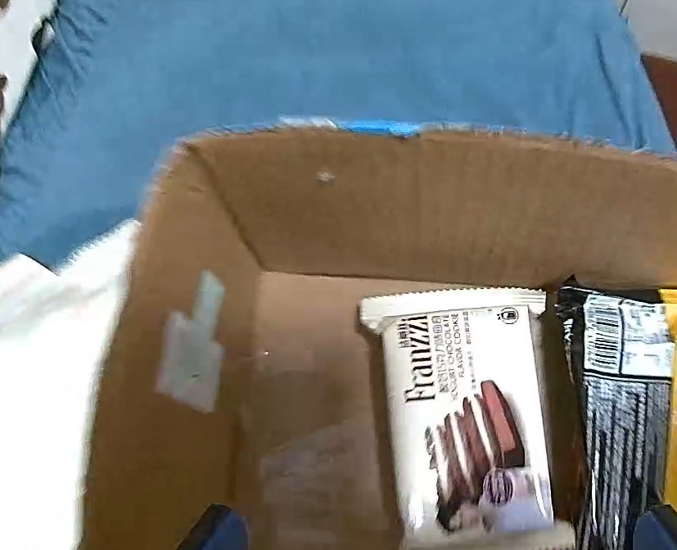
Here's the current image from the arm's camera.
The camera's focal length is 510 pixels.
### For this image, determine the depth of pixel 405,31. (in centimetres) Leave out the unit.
84.0

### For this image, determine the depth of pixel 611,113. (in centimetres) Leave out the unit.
66.0

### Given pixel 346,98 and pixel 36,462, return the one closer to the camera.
pixel 36,462

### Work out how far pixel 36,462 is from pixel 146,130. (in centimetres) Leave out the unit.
70.6

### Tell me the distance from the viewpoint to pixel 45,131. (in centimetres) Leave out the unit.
85.6

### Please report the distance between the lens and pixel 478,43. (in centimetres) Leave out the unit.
79.5

